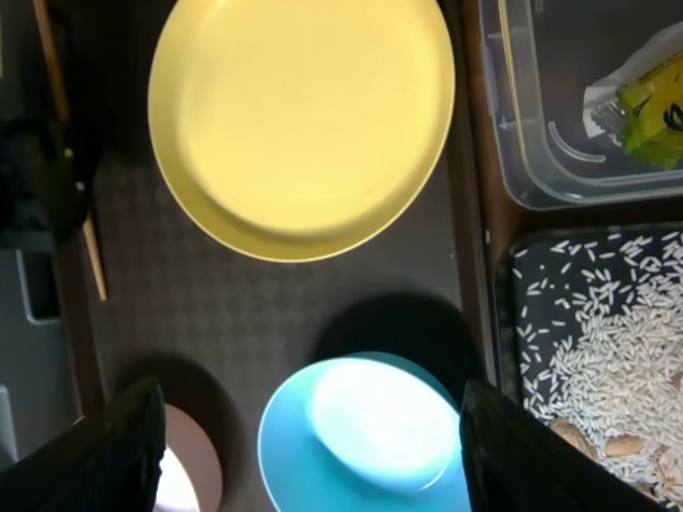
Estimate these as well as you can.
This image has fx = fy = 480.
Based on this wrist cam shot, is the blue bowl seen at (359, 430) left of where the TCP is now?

No

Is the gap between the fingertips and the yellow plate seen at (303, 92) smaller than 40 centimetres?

Yes

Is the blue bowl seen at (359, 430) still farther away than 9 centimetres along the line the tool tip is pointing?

Yes

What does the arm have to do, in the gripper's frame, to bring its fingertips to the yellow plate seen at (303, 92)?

0.4 centimetres to the left, then 3.6 centimetres up, then 22.2 centimetres forward

